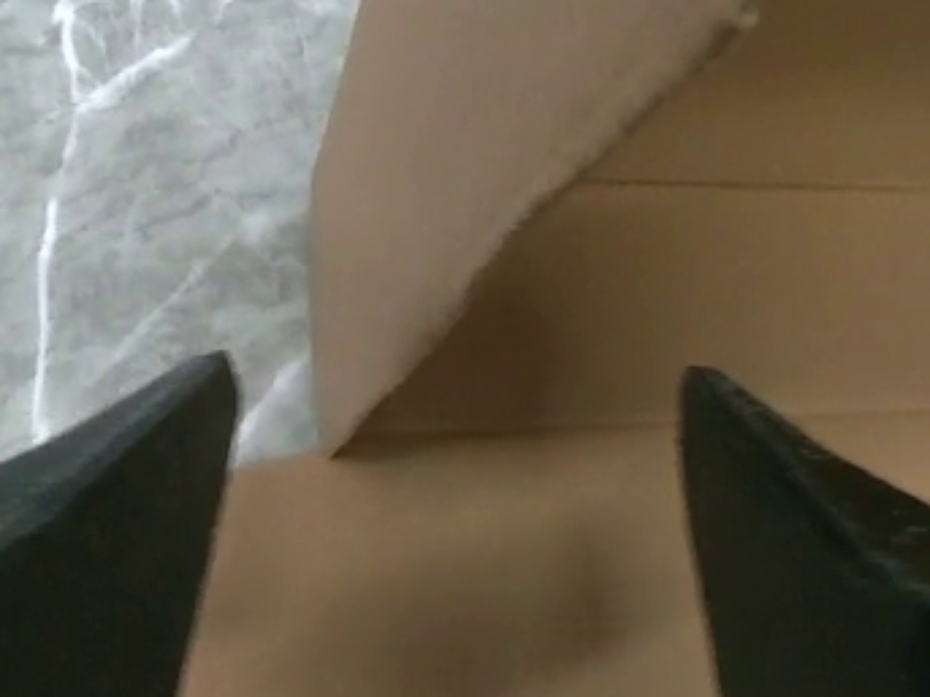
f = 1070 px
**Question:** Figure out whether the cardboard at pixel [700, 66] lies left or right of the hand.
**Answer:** right

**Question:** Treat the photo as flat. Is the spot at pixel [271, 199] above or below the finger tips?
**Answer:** above

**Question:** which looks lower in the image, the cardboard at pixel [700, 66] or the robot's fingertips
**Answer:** the robot's fingertips

